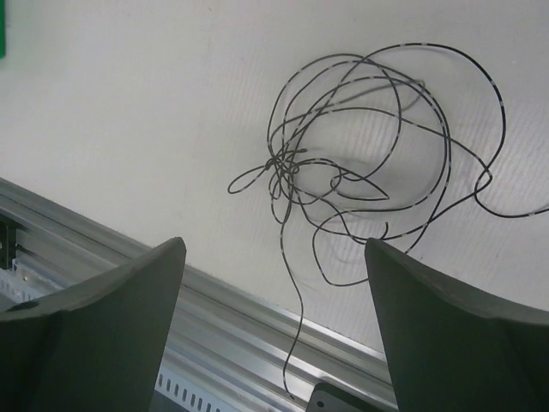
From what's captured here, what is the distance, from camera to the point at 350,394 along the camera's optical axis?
284mm

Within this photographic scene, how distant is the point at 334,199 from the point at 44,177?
340 millimetres

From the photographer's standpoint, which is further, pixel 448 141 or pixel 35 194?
pixel 35 194

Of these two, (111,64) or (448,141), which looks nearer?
(448,141)

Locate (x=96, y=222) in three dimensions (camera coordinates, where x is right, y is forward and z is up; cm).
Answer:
(-20.2, 36.8, -1.7)

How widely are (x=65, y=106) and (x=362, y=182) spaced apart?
320mm

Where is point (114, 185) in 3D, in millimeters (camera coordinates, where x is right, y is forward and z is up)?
(-170, 346, 23)

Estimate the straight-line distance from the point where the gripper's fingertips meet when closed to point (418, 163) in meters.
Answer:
0.145

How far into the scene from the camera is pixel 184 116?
0.985 ft

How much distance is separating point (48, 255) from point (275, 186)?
31.9 centimetres

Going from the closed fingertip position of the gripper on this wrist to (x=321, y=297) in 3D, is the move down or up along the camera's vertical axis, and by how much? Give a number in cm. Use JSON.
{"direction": "down", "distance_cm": 6.0}

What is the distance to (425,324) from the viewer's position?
89 mm

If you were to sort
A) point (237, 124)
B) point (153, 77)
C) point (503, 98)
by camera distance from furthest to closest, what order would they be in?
point (153, 77), point (237, 124), point (503, 98)

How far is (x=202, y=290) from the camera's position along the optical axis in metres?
0.331

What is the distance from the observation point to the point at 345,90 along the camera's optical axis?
248 millimetres

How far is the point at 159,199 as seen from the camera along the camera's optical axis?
0.327m

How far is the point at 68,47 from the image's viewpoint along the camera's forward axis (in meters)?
0.337

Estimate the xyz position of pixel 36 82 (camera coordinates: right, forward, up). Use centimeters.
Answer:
(-26.5, 36.1, 13.7)

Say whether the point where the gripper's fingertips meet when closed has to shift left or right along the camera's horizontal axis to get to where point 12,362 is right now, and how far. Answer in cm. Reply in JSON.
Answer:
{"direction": "left", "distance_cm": 4.2}

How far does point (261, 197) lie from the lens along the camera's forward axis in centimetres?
28.6

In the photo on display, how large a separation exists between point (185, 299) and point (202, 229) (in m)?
0.082

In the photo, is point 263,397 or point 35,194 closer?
point 263,397

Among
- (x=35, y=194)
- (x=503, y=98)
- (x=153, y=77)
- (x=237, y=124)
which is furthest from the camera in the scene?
(x=35, y=194)

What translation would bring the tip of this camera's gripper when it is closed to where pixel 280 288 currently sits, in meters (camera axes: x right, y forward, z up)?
(0.005, 0.147, -0.055)

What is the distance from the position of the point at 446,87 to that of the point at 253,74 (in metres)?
0.145

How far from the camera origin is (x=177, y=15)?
28.9 centimetres

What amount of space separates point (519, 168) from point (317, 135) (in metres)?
0.140
